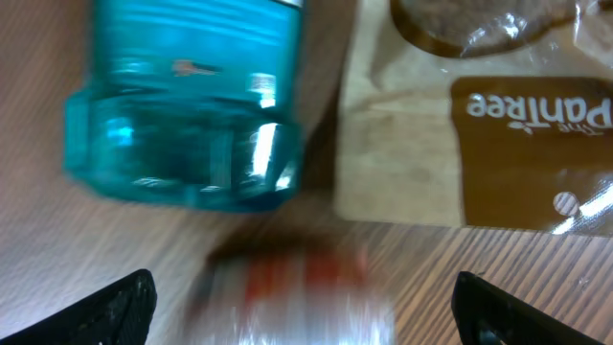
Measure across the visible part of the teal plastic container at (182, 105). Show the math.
Physical span ≈ 7.2 cm
Edge pixels: (65, 102), (292, 106)
Span in the image = sqrt((292 - 65)^2 + (106 - 102)^2) = 227 px
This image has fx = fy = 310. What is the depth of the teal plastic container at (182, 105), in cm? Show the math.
Depth = focal length * physical span / span in the image = 310 * 7.2 / 227 = 9.8 cm
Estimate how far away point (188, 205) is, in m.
0.104
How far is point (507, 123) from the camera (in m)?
0.122
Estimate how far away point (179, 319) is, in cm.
14.1
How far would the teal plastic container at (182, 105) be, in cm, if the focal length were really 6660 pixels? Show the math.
Depth = focal length * physical span / span in the image = 6660 * 7.2 / 227 = 211.2 cm
